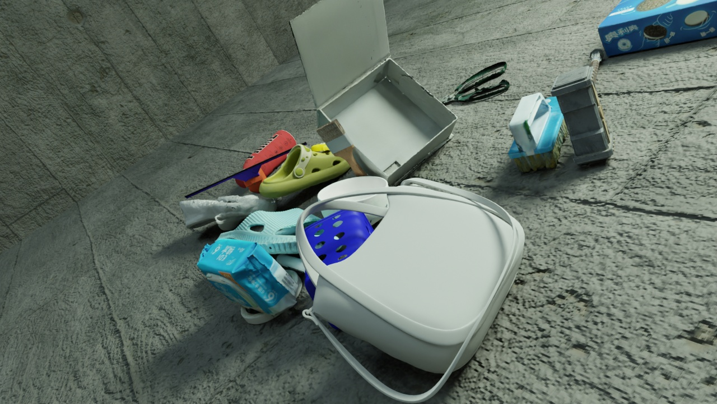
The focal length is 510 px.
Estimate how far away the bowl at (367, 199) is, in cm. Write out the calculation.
Edges: (317, 199), (388, 199)
Physical size parallel to the image plane ≈ 10.2 cm
Size in pixels = 388 - 317 = 71 px
Distance = focal length × physical size / size in pixels = 510 × 10.2 / 71 = 73.3 cm
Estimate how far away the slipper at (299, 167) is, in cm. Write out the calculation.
Edges: (259, 191), (347, 161)
Physical size parallel to the image plane ≈ 17.5 cm
Size in pixels = √((347 - 259)² + (191 - 161)²) = 93 px
Distance = focal length × physical size / size in pixels = 510 × 17.5 / 93 = 96.0 cm
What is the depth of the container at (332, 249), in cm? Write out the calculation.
Edges: (365, 216), (304, 284)
Physical size parallel to the image plane ≈ 10.8 cm
Size in pixels = √((365 - 304)² + (284 - 216)²) = 91 px
Distance = focal length × physical size / size in pixels = 510 × 10.8 / 91 = 60.5 cm
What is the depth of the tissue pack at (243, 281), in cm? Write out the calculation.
Edges: (208, 244), (290, 307)
Physical size parallel to the image plane ≈ 13.6 cm
Size in pixels = √((290 - 208)² + (307 - 244)²) = 103 px
Distance = focal length × physical size / size in pixels = 510 × 13.6 / 103 = 67.3 cm
